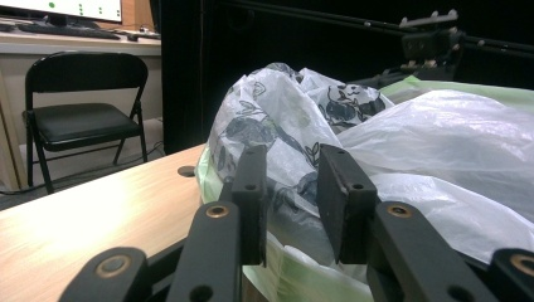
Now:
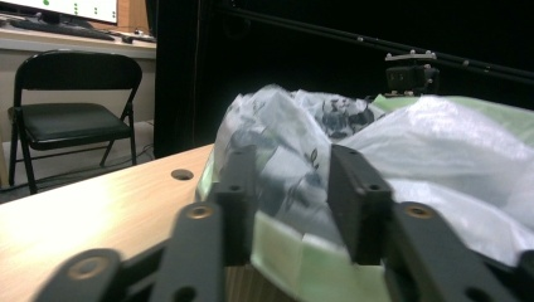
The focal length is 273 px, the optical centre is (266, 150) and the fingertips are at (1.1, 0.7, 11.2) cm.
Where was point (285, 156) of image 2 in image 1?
[285, 148]
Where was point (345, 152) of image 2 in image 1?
[333, 152]
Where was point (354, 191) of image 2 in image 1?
[339, 191]
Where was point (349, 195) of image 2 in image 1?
[335, 194]
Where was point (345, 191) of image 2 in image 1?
[332, 190]
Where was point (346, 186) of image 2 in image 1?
[333, 185]
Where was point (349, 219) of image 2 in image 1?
[334, 218]
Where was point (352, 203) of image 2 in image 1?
[337, 202]
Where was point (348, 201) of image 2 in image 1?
[334, 201]
